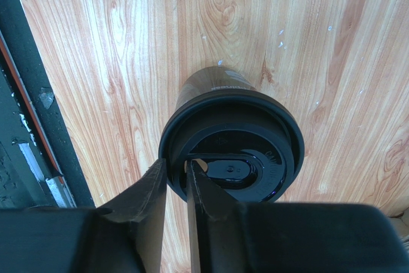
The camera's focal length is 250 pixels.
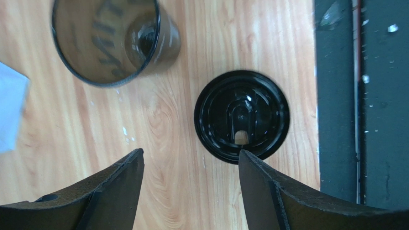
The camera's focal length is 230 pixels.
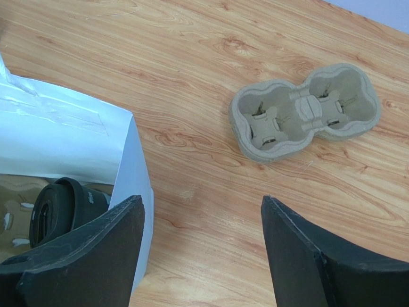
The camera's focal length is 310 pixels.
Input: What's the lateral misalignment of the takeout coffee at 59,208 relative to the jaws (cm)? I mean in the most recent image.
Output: Just about 13.5 cm to the left.
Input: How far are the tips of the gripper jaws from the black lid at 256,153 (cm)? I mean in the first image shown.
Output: The black lid at 256,153 is 4.8 cm away.
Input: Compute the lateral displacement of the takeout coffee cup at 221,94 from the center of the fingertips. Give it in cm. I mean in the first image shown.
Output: 2.5 cm to the right to line up with the takeout coffee cup at 221,94.
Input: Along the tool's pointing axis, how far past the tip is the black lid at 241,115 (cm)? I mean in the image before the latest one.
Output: The black lid at 241,115: 7.7 cm.
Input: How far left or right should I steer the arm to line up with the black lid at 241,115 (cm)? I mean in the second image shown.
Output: Around 4.9 cm to the right.
